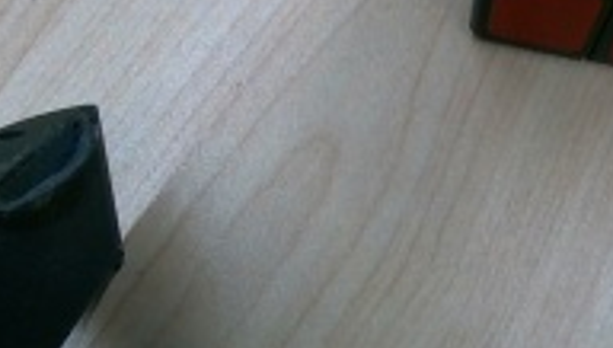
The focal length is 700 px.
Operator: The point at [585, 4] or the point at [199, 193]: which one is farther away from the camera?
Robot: The point at [199, 193].
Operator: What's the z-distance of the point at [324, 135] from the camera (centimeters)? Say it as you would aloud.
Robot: Ten centimetres.
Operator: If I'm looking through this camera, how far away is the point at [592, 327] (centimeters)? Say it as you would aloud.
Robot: Nine centimetres.
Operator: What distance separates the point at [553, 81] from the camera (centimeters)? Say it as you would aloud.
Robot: Ten centimetres.
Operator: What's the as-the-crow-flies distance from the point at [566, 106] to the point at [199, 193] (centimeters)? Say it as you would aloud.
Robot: Six centimetres.
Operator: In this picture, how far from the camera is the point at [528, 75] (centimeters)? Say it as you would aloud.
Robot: Ten centimetres.
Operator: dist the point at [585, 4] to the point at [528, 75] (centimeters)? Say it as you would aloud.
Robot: Two centimetres.
